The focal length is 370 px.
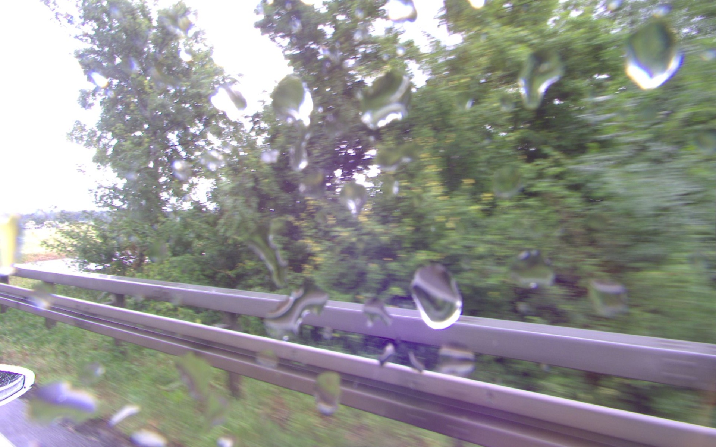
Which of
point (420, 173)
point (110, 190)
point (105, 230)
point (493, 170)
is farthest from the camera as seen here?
point (110, 190)

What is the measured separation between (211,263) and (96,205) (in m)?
4.05

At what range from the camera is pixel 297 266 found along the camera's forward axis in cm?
626

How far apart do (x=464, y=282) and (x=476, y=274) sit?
187 millimetres

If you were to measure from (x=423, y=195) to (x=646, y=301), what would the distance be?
8.02 feet

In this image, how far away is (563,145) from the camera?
218 inches

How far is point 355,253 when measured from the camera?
17.2 ft

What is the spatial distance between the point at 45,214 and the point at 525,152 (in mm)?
9847

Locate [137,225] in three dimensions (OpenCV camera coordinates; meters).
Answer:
(-4.46, -0.09, 7.39)

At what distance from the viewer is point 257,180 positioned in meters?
6.88

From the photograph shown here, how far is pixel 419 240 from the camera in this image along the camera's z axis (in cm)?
464

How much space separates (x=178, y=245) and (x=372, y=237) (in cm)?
506

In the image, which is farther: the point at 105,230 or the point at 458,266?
the point at 105,230

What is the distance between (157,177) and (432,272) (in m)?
7.40

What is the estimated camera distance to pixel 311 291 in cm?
617

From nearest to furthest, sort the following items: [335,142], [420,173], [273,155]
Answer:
[420,173], [335,142], [273,155]

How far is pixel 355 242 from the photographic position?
4303 millimetres

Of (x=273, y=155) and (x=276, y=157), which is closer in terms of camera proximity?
(x=276, y=157)

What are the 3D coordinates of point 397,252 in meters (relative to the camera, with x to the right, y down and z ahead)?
(0.48, 0.26, 4.48)

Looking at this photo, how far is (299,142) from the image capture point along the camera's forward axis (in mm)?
5550

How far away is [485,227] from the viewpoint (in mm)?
4572

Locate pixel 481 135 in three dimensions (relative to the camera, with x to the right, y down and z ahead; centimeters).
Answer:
(164, -122, 488)
